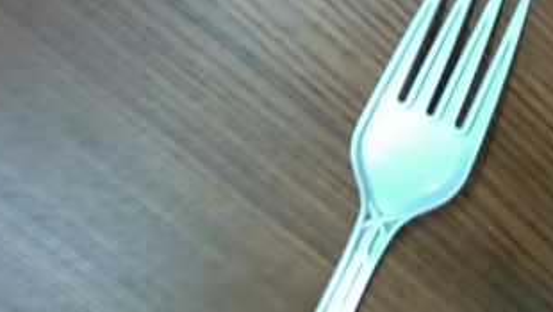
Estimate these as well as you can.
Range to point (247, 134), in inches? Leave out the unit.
5.9

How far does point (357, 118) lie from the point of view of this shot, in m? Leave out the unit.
0.144

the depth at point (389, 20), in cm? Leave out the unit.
13.9

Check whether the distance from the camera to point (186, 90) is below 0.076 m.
no

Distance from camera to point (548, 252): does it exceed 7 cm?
yes

